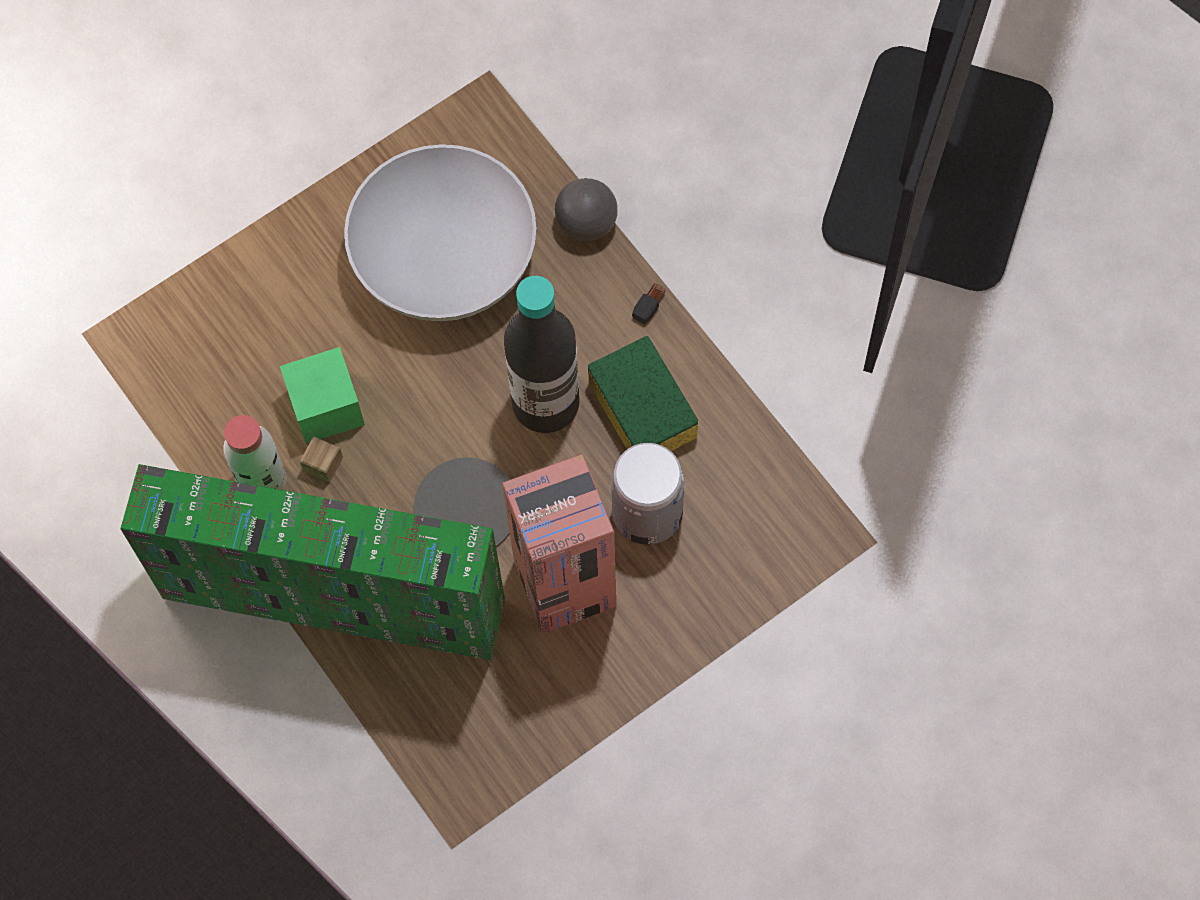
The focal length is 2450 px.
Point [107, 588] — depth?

2.11 m

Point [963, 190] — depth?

2.22 m

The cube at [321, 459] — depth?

2.12 m

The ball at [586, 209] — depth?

2.17 m

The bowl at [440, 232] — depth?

2.22 m

